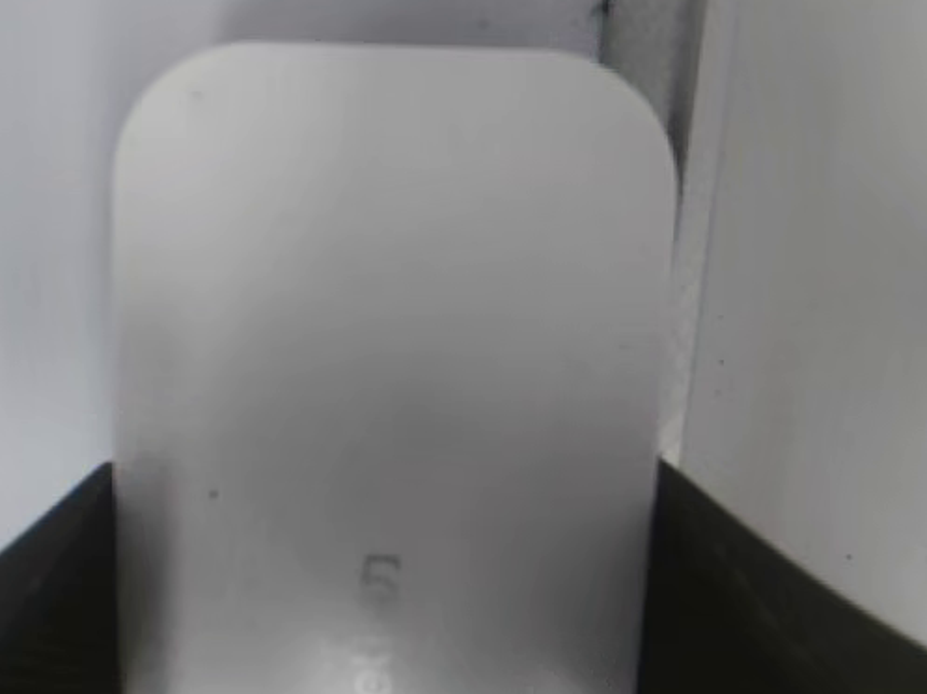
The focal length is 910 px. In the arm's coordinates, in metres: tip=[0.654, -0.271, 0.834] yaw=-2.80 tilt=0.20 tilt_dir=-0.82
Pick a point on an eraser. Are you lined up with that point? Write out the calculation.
Eraser: at (390, 379)
Going straight down, the gripper lands at: (376, 517)
Offset right in the picture ≈ 0.002 m
Offset up in the picture ≈ 0.025 m
Picture right, in the arm's axes = (cos(yaw), sin(yaw)) = (cos(-2.80), sin(-2.80)) = (-0.942, -0.335)
Picture up, in the arm's axes = (-sin(yaw), cos(yaw)) = (0.335, -0.942)
Move = offset right × picture right + offset up × picture up = 0.002 × (-0.942, -0.335) + 0.025 × (0.335, -0.942) = (0.006, -0.024) m
Target = tip + move = (0.654, -0.271) + (0.006, -0.024) = (0.660, -0.295) m
Distance to move = √(0.006² + (-0.024)²) = 0.025 m
Lined up (within 0.02 m)? 0.025 ≥ 0.02, so no
